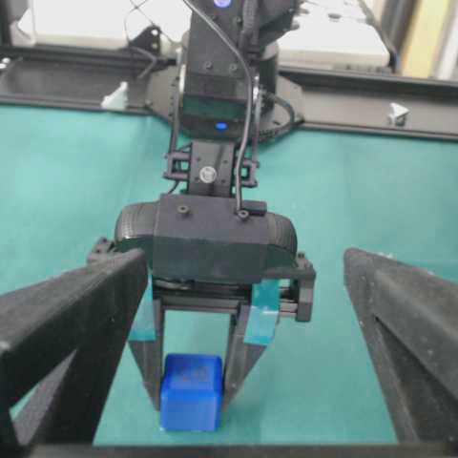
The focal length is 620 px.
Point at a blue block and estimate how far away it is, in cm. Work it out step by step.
Position in the image: (190, 391)
Endpoints: (191, 354), (191, 430)
Apparent size = 430 - 354 = 76 px
Actual size ≈ 5.0 cm
Distance from the camera = focal length × actual size / apparent size = 620 × 5.0 / 76 = 40.8 cm
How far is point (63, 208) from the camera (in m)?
0.590
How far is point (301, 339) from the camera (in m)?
0.509
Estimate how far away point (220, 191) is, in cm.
32.4
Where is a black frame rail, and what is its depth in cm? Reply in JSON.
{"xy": [364, 96], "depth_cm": 84.0}
